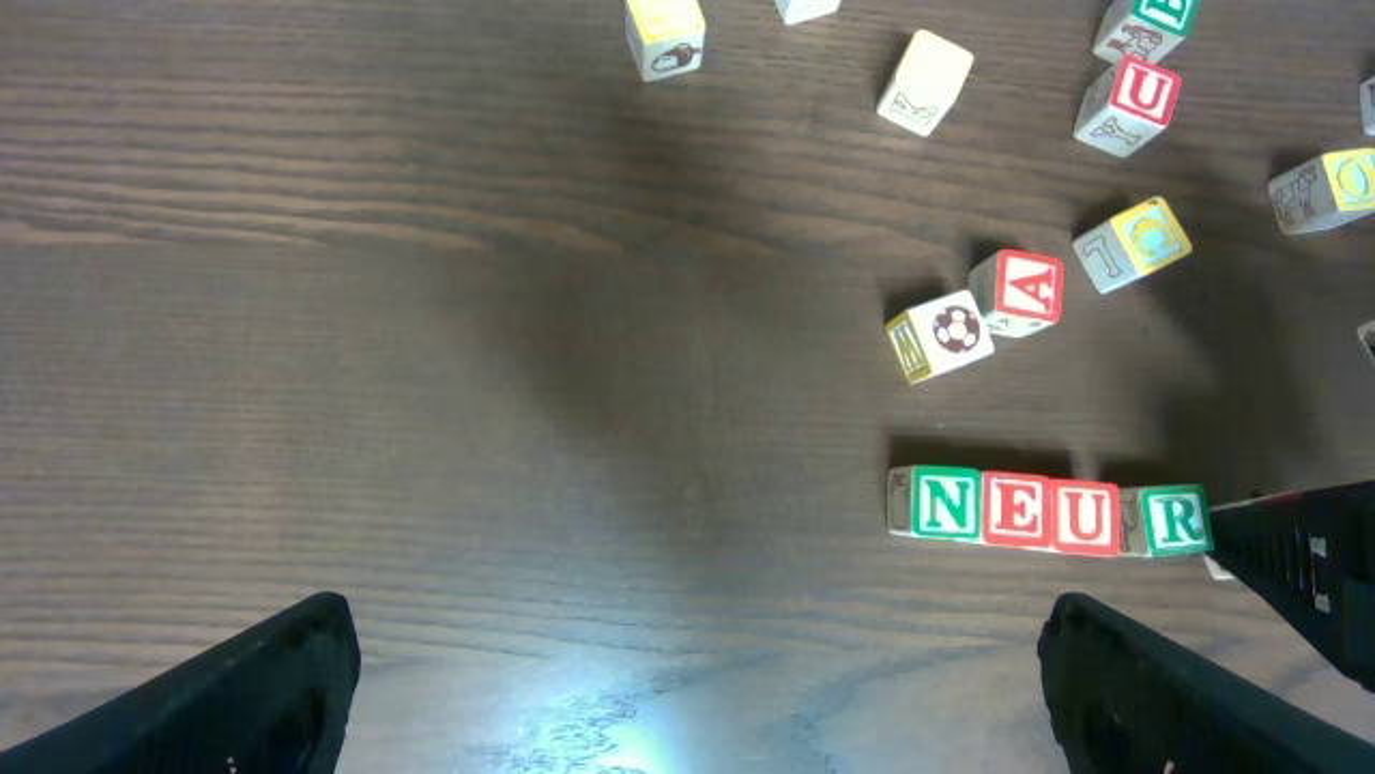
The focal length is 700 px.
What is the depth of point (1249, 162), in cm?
35.9
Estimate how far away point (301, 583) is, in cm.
29.3
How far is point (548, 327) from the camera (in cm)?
31.8
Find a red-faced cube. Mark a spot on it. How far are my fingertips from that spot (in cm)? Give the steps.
Where the fingertips would meet: pixel (685, 635), depth ≈ 9.5 cm
Red-faced cube: pixel (1019, 278), depth ≈ 30.6 cm
Ahead = object depth - fingertip depth = 30.6 - 9.5 = 21.1 cm
Right of the fingertips ≈ 14.5 cm
Down from the fingertips ≈ -8.2 cm
Total distance = sqrt(ahead^2 + right^2 + down^2) = sqrt(21.1^2 + 14.5^2 + (-8.2)^2) = 26.9 cm
